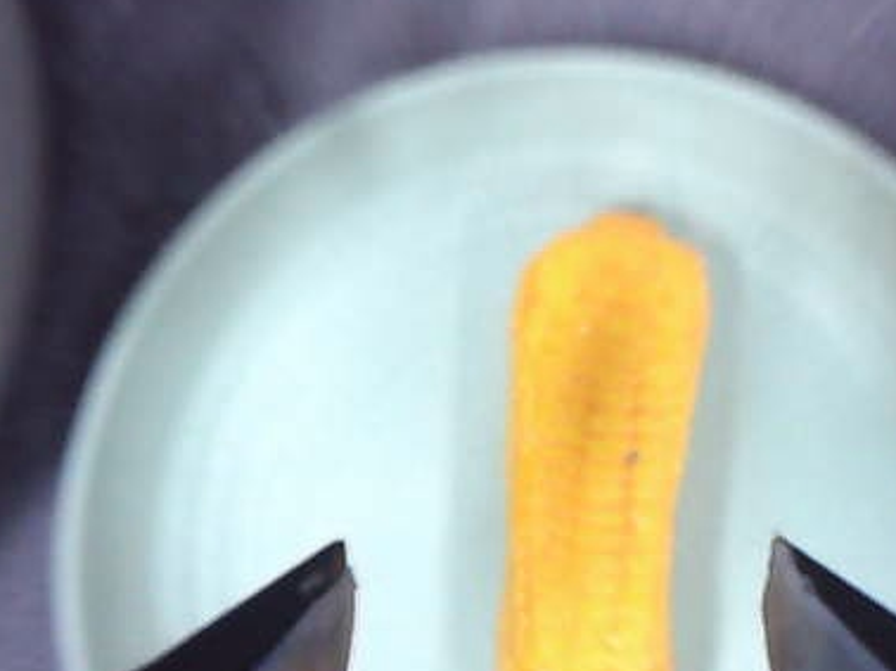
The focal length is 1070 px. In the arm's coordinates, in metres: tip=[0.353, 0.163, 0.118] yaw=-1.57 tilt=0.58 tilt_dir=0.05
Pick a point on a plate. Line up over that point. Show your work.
Plate: pixel (297, 390)
Where the gripper would land: (568, 576)
Error right in the picture ≈ -0.060 m
Error up in the picture ≈ 0.040 m
Picture right, in the arm's axes = (cos(yaw), sin(yaw)) = (cos(-1.57), sin(-1.57)) = (0.001, -1.000)
Picture up, in the arm's axes = (-sin(yaw), cos(yaw)) = (1.000, 0.001)
Move = error right · picture right + error up · picture up = -0.060 · (0.001, -1.000) + 0.040 · (1.000, 0.001) = (0.040, 0.060) m
Goal = tip + move = (0.353, 0.163) + (0.040, 0.060) = (0.393, 0.223) m
Distance to move = √(0.040² + 0.060²) = 0.072 m
Already lined up (within 0.02 m)? 0.072 ≥ 0.02, so no
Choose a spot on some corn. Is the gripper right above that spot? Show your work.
Corn: pixel (608, 335)
Where the gripper would land: (568, 576)
Error right in the picture ≈ 0.007 m
Error up in the picture ≈ 0.044 m
Picture right, in the arm's axes = (cos(yaw), sin(yaw)) = (cos(-1.57), sin(-1.57)) = (0.001, -1.000)
Picture up, in the arm's axes = (-sin(yaw), cos(yaw)) = (1.000, 0.001)
Move = error right · picture right + error up · picture up = 0.007 · (0.001, -1.000) + 0.044 · (1.000, 0.001) = (0.044, -0.007) m
Goal = tip + move = (0.353, 0.163) + (0.044, -0.007) = (0.397, 0.156) m
Distance to move = √(0.044² + (-0.007)²) = 0.045 m
Lined up (within 0.02 m)? 0.045 ≥ 0.02, so no
